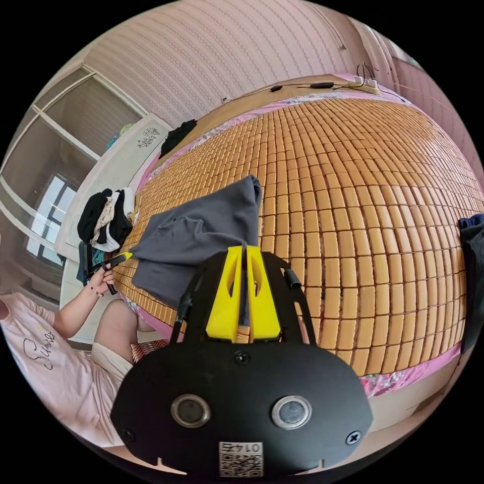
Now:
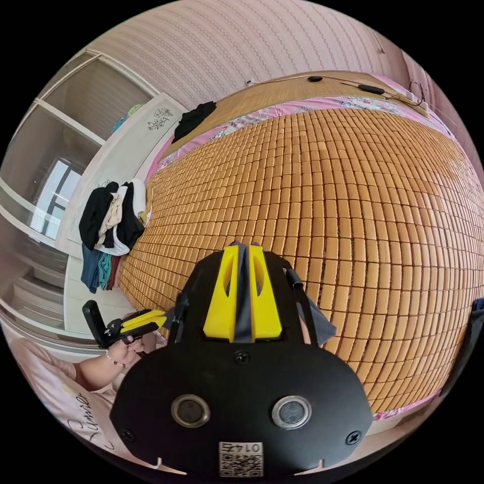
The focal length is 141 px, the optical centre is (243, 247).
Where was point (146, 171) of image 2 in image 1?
[136, 184]
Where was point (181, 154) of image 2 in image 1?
[165, 166]
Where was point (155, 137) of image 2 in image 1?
[144, 154]
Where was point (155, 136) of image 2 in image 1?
[144, 153]
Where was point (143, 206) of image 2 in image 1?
[132, 208]
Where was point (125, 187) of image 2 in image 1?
[118, 193]
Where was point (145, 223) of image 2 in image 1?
[133, 222]
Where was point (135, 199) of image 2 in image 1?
[125, 202]
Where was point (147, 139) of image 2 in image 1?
[137, 156]
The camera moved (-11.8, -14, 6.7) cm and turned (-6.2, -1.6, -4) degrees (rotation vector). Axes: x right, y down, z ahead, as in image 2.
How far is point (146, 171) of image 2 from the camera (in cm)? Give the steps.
In image 1: (136, 184)
Lens distortion: too large to triangulate
Depth by eye ≈ 98.7 cm
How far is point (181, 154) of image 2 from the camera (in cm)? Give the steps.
In image 1: (165, 166)
Lens distortion: too large to triangulate
Depth by eye ≈ 73.4 cm
